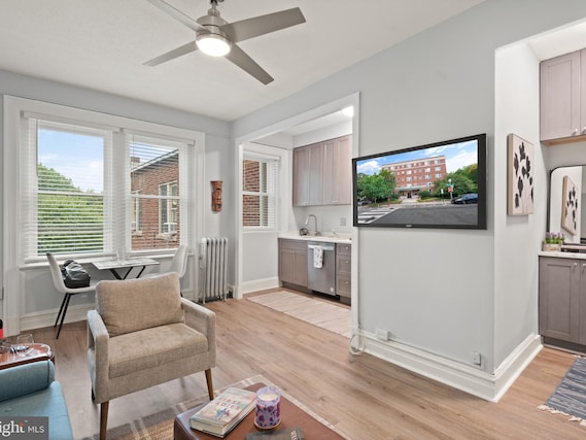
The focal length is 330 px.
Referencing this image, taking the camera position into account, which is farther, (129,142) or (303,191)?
(303,191)

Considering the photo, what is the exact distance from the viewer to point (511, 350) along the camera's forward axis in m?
2.58

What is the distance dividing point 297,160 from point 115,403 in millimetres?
4625

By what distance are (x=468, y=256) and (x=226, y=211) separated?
151 inches

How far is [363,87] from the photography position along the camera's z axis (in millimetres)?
3203

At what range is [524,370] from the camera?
8.82 ft

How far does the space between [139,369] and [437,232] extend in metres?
2.31

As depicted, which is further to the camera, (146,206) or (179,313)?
(146,206)

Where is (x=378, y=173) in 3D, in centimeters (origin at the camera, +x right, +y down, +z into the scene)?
(80, -43, 303)

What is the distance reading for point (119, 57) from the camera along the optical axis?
3266 millimetres

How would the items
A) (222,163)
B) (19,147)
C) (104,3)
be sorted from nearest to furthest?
(104,3), (19,147), (222,163)

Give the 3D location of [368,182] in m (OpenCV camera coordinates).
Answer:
(0.73, -0.36, 3.14)

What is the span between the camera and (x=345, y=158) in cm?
517

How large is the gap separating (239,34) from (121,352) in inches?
82.5

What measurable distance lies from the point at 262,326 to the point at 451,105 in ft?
9.89

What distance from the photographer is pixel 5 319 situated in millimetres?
3708

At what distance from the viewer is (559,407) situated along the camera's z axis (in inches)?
84.5

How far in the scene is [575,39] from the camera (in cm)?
280

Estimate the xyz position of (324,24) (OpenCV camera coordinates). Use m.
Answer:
(0.26, -1.58, 2.65)

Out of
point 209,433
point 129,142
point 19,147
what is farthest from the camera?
point 129,142

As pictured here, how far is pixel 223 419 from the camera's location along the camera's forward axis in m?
1.39

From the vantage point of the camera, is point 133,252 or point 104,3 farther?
point 133,252

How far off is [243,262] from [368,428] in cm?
384
